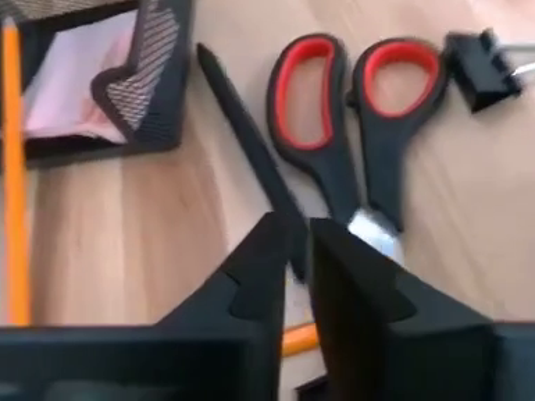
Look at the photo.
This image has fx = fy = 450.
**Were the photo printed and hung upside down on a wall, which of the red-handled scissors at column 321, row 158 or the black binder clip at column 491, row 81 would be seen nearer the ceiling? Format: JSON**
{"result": "the red-handled scissors"}

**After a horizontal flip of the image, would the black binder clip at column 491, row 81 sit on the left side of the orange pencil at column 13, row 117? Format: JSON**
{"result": "yes"}

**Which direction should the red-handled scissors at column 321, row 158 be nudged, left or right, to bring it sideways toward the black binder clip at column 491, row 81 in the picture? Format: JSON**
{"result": "right"}

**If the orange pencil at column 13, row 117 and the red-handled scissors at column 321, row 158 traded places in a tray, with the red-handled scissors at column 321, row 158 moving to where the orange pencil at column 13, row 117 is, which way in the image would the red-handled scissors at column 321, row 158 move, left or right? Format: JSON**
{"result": "left"}

